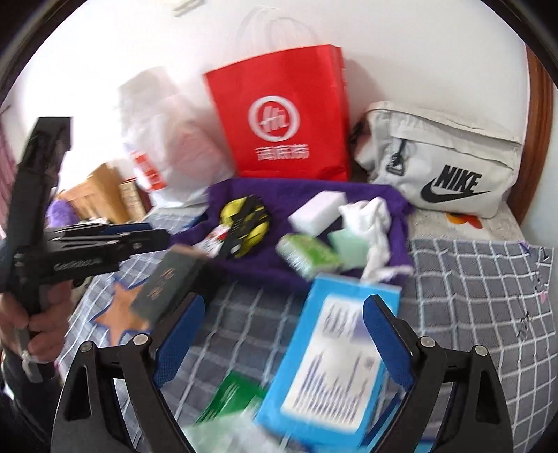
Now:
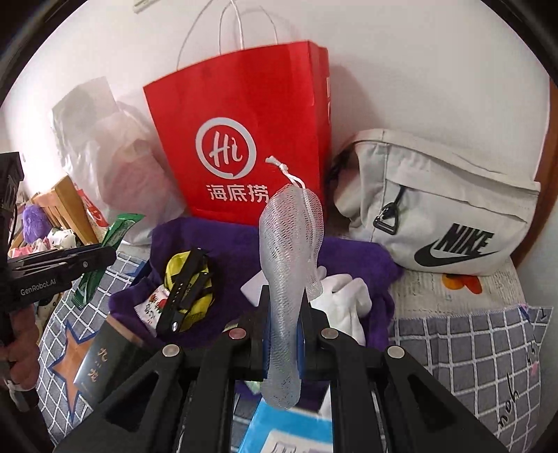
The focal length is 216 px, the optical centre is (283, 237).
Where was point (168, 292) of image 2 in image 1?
[228, 227]
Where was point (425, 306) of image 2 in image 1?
[434, 233]
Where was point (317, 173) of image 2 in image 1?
[341, 136]
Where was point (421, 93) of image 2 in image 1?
[414, 76]
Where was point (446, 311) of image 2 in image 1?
[452, 237]
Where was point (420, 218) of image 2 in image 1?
[419, 162]
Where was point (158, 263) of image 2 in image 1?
[213, 212]
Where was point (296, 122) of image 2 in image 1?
[325, 98]
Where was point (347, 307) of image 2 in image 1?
[371, 219]
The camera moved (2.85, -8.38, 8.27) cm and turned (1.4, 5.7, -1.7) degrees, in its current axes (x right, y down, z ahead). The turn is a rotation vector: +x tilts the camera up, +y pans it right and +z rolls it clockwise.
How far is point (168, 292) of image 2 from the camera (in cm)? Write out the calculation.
Same point in image 1: (228, 227)
Lens distortion: too large to triangulate
Estimated depth ≈ 25.5 cm
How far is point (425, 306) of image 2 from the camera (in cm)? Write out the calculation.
Same point in image 1: (434, 233)
Lens distortion: too large to triangulate
Estimated depth ≈ 22.7 cm
